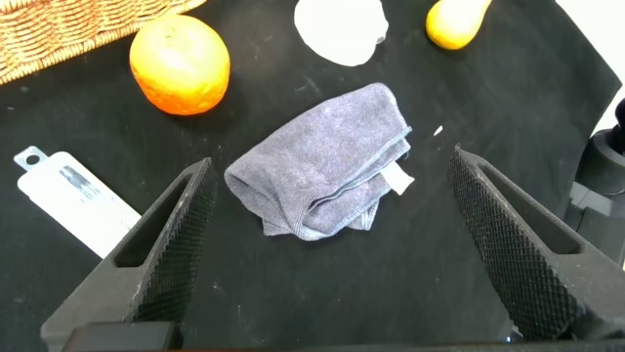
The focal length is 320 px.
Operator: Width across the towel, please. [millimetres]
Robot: 119
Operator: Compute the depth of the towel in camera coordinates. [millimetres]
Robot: 278
